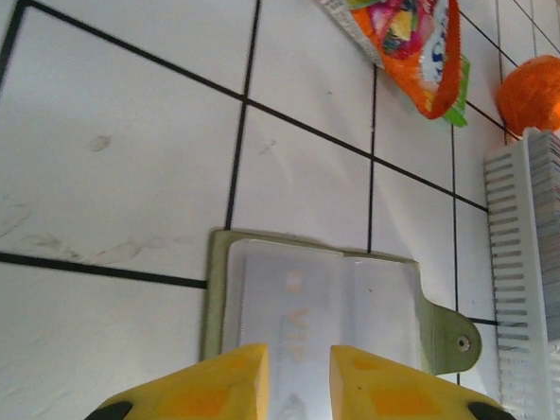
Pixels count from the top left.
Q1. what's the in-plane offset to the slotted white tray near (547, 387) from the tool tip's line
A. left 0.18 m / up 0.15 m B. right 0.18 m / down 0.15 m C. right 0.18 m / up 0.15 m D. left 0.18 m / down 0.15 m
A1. B.

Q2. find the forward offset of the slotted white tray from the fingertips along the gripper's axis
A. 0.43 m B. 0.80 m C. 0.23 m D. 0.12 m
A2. D.

